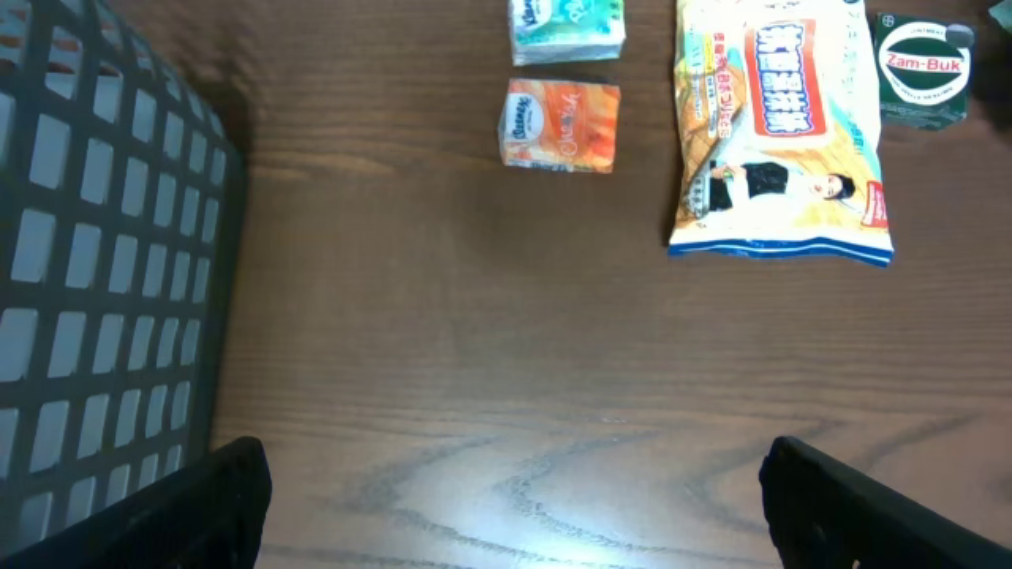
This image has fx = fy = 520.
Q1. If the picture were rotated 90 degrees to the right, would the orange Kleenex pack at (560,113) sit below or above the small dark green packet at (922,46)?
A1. above

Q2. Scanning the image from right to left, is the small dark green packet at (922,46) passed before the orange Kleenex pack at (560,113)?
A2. yes

